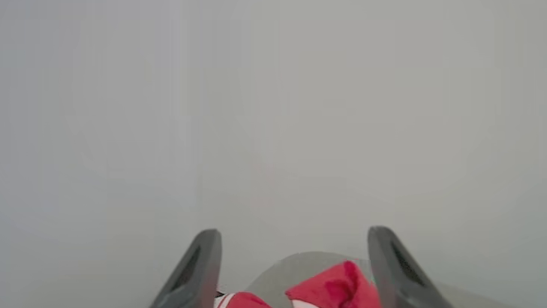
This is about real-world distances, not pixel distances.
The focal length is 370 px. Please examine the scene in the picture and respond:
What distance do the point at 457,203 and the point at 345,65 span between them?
0.872 ft

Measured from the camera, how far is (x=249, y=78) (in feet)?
2.12

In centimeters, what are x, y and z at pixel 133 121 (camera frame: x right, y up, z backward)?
(-22.4, 5.2, -61.5)

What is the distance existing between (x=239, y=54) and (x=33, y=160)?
1.136 feet

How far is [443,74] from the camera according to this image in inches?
19.40

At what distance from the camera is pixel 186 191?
2.456 ft

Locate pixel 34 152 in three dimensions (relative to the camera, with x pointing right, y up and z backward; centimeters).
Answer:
(-32.1, 0.2, -51.2)

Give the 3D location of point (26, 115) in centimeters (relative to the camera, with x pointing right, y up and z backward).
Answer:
(-32.0, 5.0, -49.8)

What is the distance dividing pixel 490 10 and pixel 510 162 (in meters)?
0.20

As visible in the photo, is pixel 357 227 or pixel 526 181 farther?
pixel 357 227

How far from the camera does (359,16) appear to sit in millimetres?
528

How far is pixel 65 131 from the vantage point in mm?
536

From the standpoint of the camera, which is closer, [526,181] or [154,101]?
[526,181]

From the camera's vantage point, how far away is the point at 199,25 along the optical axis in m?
0.66

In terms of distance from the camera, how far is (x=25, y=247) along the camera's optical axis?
1.713ft

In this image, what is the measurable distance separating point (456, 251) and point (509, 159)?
165 mm

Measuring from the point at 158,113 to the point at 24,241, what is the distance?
0.909ft

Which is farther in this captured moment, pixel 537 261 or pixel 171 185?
pixel 171 185

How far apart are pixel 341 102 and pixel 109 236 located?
444 mm

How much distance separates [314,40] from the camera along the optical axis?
571 mm

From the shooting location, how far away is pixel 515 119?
0.46 metres
